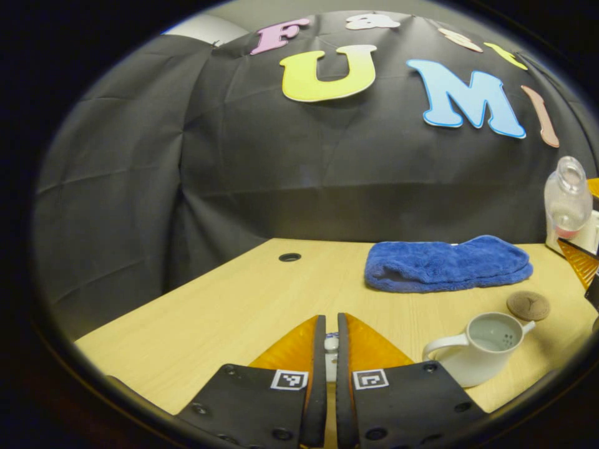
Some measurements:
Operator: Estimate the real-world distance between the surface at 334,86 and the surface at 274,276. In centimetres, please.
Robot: 63.0
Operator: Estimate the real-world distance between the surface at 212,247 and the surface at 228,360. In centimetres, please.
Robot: 64.3
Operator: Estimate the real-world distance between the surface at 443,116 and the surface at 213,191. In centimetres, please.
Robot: 81.7
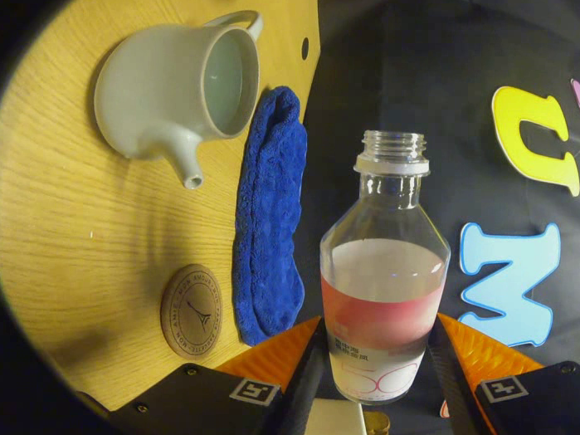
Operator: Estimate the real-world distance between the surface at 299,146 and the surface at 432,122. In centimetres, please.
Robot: 32.8
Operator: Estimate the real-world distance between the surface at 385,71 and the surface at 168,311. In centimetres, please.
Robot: 67.7
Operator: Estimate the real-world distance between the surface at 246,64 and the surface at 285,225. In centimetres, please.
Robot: 25.2
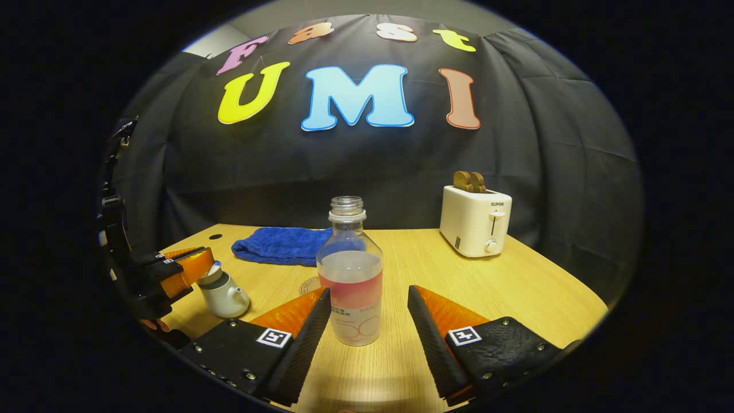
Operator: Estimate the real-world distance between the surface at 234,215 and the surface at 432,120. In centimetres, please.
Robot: 84.3
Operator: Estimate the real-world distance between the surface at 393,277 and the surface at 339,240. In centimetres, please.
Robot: 22.6
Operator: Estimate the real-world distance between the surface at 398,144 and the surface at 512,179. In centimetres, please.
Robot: 44.2
